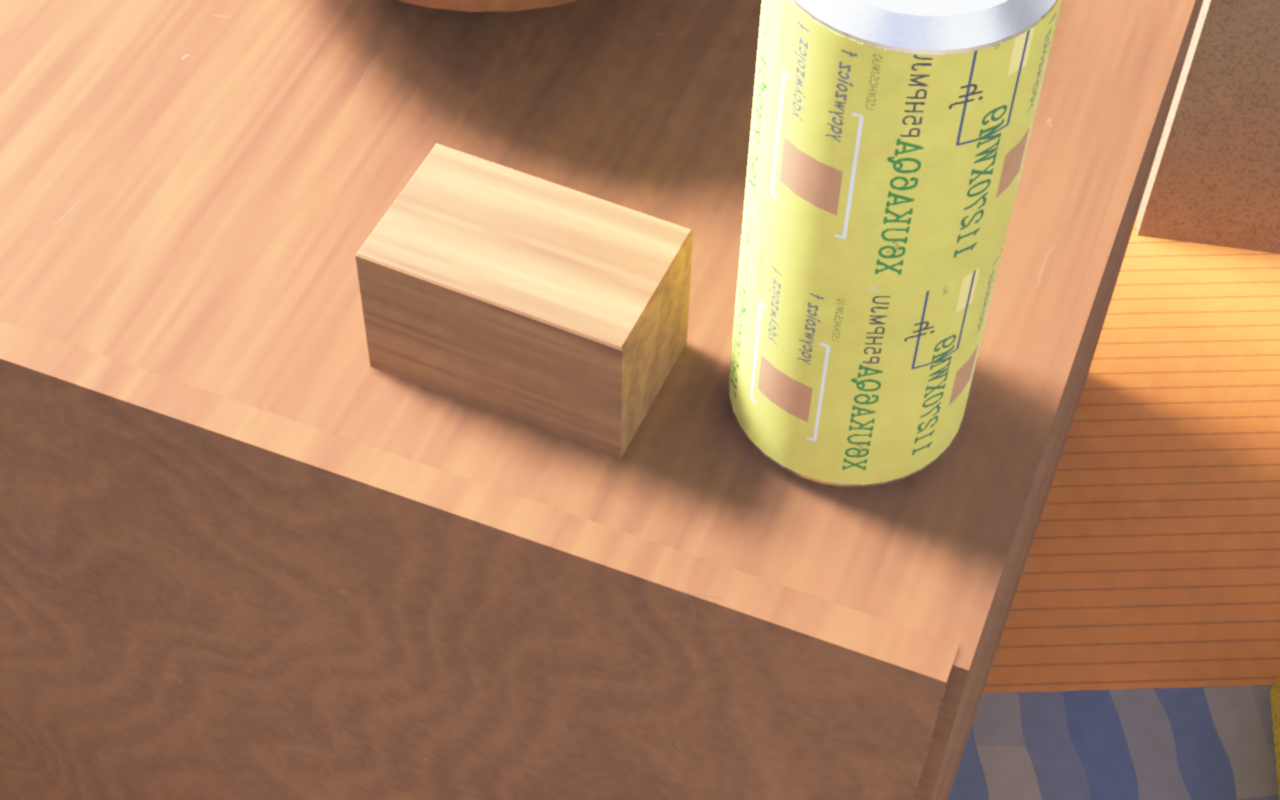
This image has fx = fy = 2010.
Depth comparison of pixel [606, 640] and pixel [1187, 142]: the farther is pixel [1187, 142].
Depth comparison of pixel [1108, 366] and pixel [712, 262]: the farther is pixel [1108, 366].
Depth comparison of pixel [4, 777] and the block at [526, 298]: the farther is pixel [4, 777].
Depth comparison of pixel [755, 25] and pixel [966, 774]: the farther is pixel [966, 774].
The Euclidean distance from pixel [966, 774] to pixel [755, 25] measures 35 centimetres.
